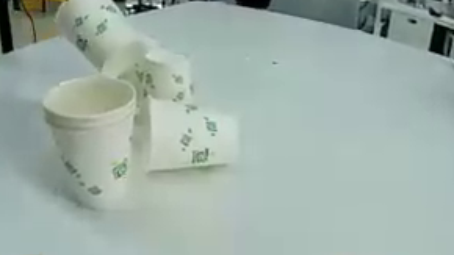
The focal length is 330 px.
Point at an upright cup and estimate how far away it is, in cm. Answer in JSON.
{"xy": [94, 135], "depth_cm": 23.3}
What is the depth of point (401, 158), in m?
0.34
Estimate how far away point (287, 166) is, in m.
0.33
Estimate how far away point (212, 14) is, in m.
1.06
